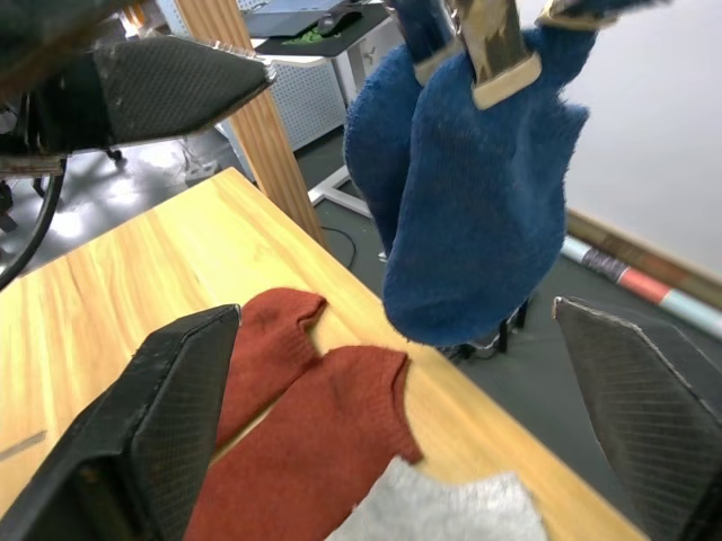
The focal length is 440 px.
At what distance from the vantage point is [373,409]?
0.259 meters

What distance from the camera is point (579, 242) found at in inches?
43.31

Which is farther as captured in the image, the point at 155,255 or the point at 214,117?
the point at 155,255

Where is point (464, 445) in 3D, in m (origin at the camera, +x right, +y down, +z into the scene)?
(0.056, 0.097, 0.238)

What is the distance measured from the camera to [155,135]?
11.9 cm

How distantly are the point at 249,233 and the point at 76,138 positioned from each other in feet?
1.018

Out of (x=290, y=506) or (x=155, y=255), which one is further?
(x=155, y=255)

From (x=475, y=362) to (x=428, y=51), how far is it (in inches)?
34.12

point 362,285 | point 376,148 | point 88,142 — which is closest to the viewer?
point 88,142

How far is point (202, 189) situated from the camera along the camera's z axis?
1.690 feet

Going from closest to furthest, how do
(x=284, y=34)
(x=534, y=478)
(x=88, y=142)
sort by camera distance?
(x=88, y=142) < (x=534, y=478) < (x=284, y=34)

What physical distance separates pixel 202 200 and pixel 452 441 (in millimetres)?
383

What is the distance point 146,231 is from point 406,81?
40.0cm

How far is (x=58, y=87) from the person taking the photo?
0.376 ft

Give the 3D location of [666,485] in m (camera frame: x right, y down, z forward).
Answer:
(0.047, 0.033, 0.067)

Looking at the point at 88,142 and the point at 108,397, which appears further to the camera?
the point at 88,142

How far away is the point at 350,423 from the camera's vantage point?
25.8 centimetres

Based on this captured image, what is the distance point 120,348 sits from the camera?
359 millimetres

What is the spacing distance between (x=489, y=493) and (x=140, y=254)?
0.390 meters

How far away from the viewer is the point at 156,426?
6.3cm

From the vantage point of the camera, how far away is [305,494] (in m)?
0.238

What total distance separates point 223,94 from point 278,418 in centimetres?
20.9

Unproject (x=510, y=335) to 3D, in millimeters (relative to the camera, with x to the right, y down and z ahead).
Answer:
(330, 150, 969)
